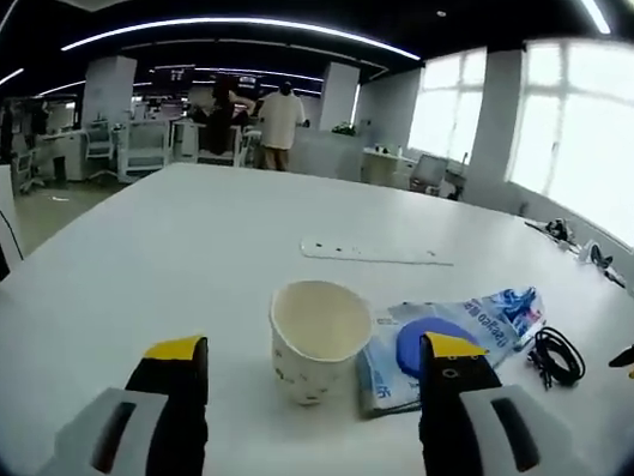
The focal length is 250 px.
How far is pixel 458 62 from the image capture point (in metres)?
2.738

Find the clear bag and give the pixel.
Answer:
(385, 386)

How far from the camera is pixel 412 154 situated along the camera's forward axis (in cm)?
410.0

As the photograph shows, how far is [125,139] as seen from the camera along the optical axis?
1.858 metres

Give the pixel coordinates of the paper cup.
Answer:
[318, 341]

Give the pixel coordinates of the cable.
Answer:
(554, 356)

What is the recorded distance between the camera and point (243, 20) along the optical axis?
278.1 cm

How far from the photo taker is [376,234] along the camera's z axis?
50.3 centimetres

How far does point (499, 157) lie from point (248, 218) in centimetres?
293.2

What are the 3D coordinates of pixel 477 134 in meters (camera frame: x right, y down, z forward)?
(2.022, -1.266, 2.515)

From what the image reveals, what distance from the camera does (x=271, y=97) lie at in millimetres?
2304

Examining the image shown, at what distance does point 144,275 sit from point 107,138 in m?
3.531

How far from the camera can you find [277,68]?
5002 mm

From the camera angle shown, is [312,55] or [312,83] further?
[312,83]

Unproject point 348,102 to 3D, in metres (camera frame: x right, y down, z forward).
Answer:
(0.743, -3.172, 5.321)

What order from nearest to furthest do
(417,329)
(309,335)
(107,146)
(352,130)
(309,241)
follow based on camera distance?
(309,335) → (417,329) → (309,241) → (107,146) → (352,130)

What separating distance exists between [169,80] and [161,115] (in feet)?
1.610

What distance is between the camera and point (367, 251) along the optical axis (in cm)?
42.6

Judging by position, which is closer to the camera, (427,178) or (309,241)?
(309,241)

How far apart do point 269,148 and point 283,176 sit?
6.170 feet
